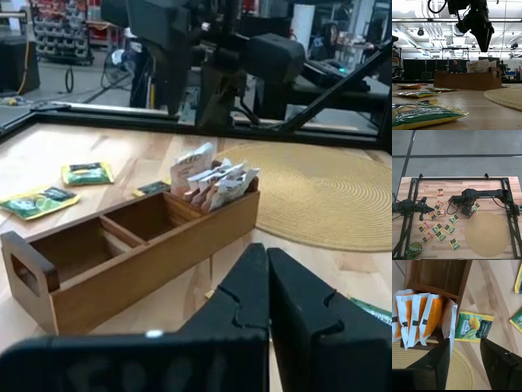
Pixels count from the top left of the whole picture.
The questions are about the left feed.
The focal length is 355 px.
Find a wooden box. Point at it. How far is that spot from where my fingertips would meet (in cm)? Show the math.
Where the fingertips would meet: at (270, 262), depth ≈ 11.0 cm
Wooden box: at (131, 257), depth ≈ 27.7 cm
Ahead = object depth - fingertip depth = 27.7 - 11.0 = 16.7 cm
Right of the fingertips ≈ -9.3 cm
Down from the fingertips ≈ 2.5 cm
Distance = sqrt(ahead^2 + right^2 + down^2) = sqrt(16.7^2 + (-9.3)^2 + 2.5^2) = 19.3 cm
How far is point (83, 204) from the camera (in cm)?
43.3
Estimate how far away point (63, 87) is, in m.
3.389
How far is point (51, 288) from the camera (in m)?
0.232
